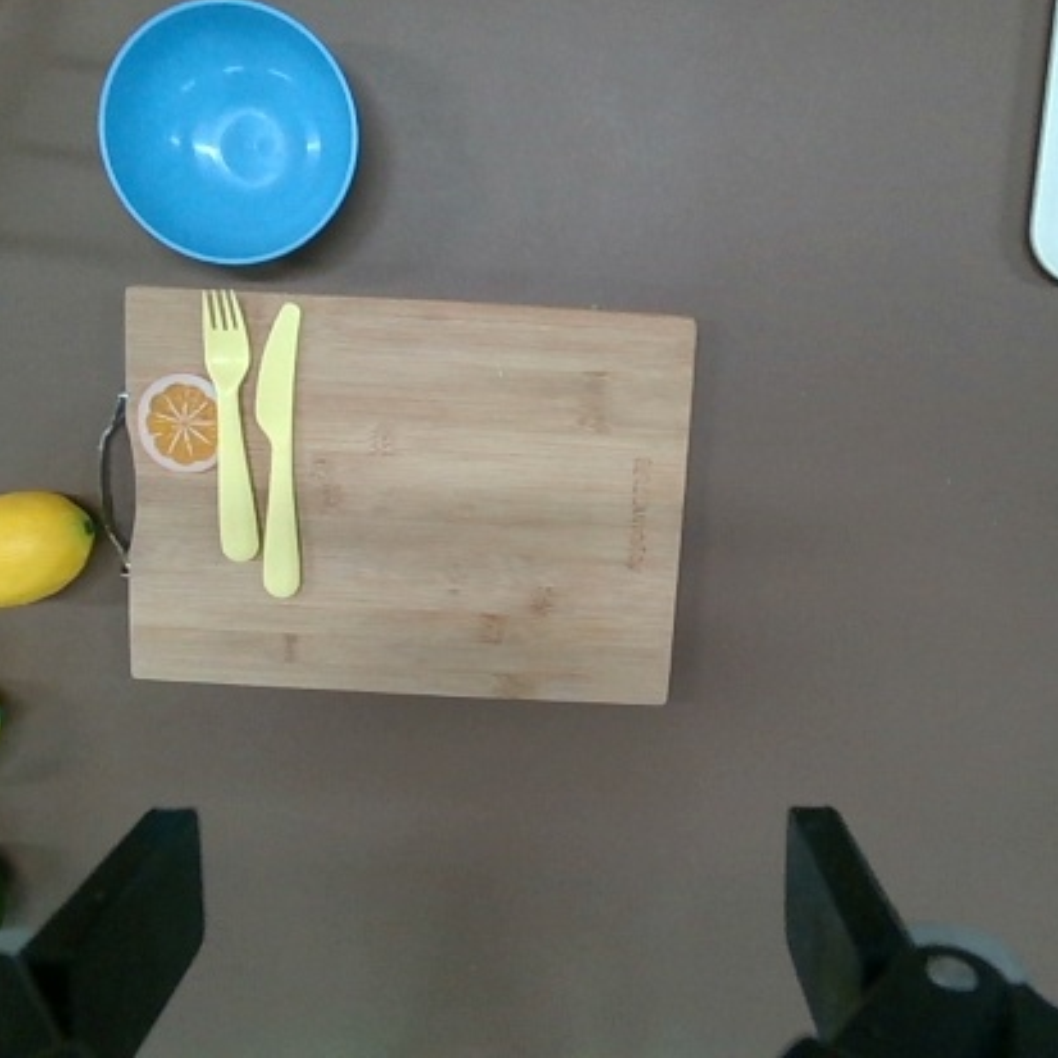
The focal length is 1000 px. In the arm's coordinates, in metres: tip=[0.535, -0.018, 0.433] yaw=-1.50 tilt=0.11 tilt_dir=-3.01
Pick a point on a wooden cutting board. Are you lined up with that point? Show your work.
Wooden cutting board: pixel (490, 454)
Spot straight below the gripper: (536, 419)
Error right in the image ≈ -0.027 m
Error up in the image ≈ -0.020 m
Image right, in the arm's axes = (cos(yaw), sin(yaw)) = (cos(-1.50), sin(-1.50)) = (0.071, -0.997)
Image up, in the arm's axes = (-sin(yaw), cos(yaw)) = (0.997, 0.071)
Move = error right × image right + error up × image up = -0.027 × (0.071, -0.997) + (-0.020) × (0.997, 0.071) = (-0.022, 0.025) m
Target = tip + move = (0.535, -0.018) + (-0.022, 0.025) = (0.513, 0.007) m
Distance to move = √((-0.022)² + 0.025²) = 0.033 m
Lined up (within 0.02 m)? 0.033 ≥ 0.02, so no
